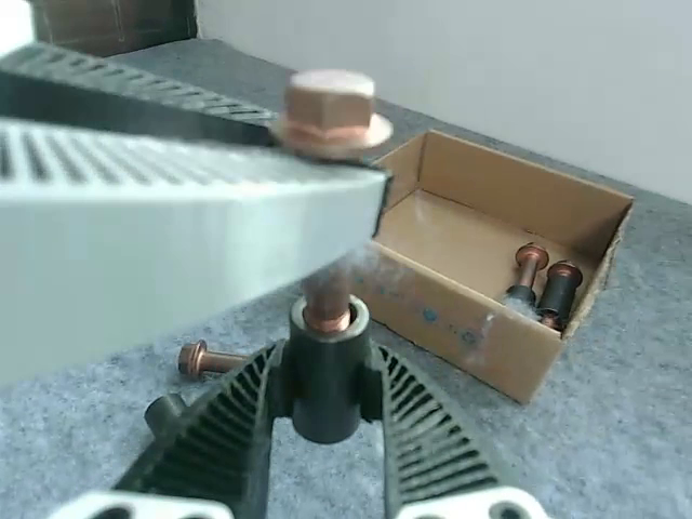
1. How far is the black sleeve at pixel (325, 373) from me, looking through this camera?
10.8 centimeters
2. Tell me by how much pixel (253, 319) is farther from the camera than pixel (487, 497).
20.6 centimeters
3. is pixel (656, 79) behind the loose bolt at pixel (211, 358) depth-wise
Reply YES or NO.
YES
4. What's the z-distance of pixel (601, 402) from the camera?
24.7 centimeters
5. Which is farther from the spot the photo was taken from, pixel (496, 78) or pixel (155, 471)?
pixel (496, 78)
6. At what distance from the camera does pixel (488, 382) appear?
24.9 centimeters
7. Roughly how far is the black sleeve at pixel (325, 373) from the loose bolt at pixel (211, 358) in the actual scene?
15.1 centimeters
